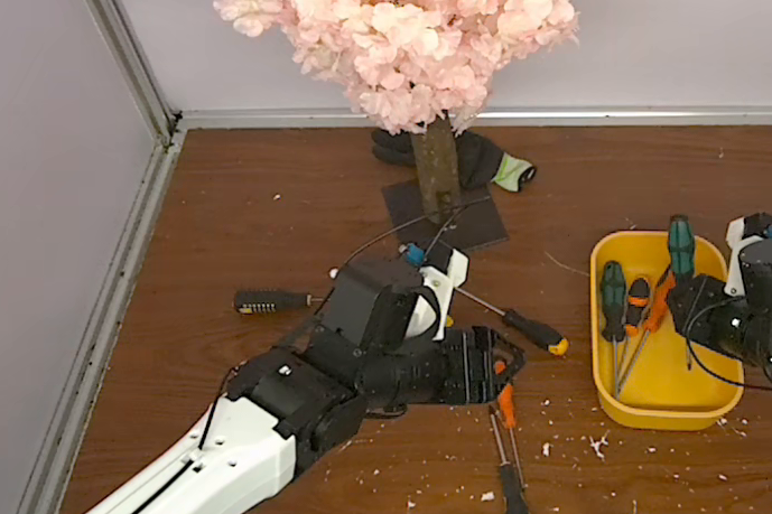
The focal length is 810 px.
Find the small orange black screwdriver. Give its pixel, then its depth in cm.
(635, 300), 100.2 cm
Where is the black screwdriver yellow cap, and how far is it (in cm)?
(560, 345), 96.6 cm
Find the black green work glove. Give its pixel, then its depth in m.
(482, 164), 1.153 m
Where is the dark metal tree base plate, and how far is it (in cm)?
(477, 223), 111.3 cm
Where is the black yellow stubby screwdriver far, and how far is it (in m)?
(248, 305), 1.004 m
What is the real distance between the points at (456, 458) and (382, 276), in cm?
35.6
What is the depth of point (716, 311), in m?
0.786
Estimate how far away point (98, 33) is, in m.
1.110
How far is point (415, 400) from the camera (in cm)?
69.0
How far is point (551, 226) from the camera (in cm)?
111.7
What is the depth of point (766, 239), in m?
0.722
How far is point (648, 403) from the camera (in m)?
0.930
